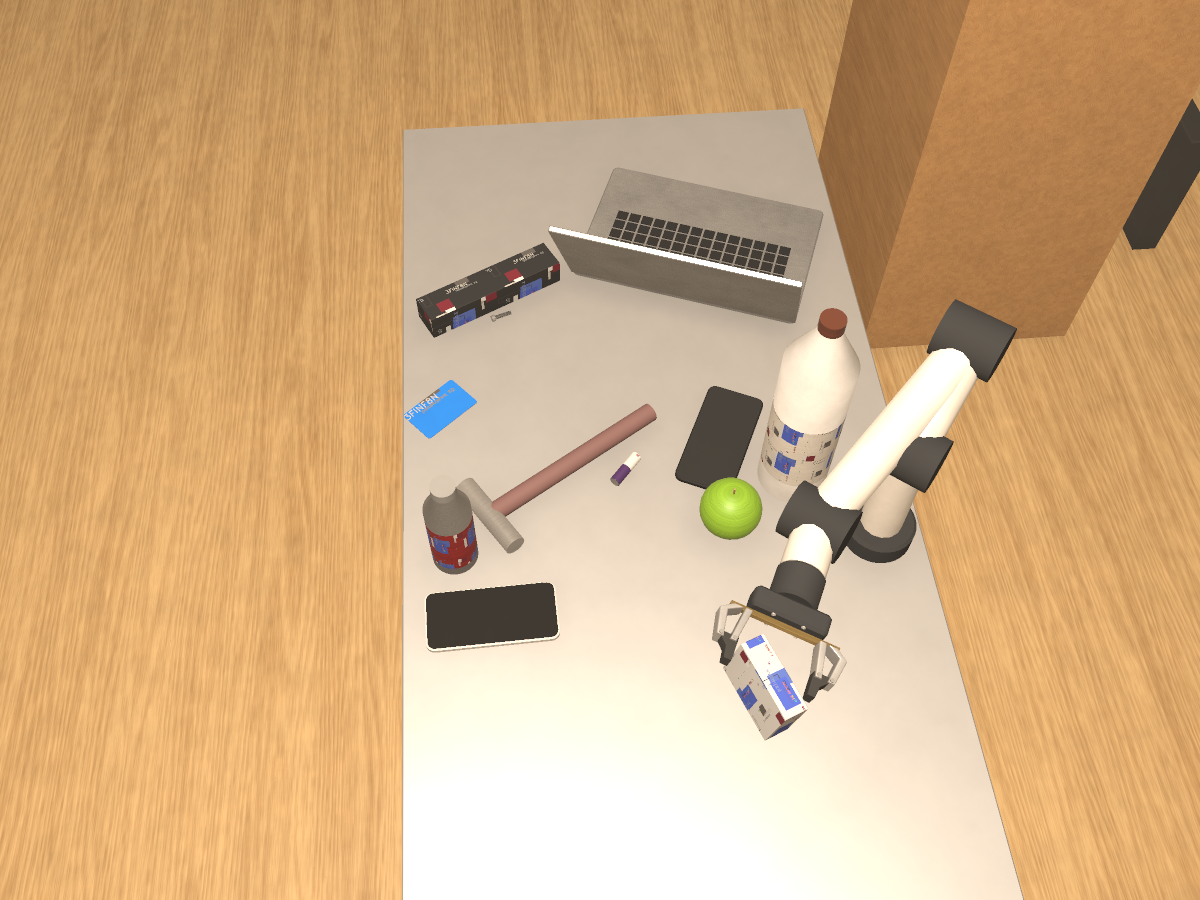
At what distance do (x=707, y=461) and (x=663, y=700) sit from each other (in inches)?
12.96

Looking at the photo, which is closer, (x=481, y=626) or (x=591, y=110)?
(x=481, y=626)

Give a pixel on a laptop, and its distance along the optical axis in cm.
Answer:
(699, 235), 173.6 cm

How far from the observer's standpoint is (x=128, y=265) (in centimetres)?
279.0

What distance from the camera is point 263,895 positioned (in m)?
2.00

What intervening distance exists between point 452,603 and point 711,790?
1.222 feet

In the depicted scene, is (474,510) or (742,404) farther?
(742,404)

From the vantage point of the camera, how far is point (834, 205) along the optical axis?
2802 mm

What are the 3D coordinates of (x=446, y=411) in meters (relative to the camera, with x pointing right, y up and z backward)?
(-0.205, 0.051, -1.570)

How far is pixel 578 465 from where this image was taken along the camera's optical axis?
1504 mm

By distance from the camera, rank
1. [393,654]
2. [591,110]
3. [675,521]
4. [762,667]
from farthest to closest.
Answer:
[591,110], [393,654], [675,521], [762,667]

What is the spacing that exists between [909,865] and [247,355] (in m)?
1.91

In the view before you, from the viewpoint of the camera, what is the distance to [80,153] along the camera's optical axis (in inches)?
118.09

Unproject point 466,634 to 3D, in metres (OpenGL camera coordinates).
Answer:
(-0.157, -0.217, -1.383)

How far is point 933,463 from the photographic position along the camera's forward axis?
4.192 ft

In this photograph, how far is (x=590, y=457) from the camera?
151.0 cm

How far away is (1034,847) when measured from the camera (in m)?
2.06

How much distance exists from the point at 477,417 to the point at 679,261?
338 mm

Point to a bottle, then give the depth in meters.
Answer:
(809, 407), 1.327 meters
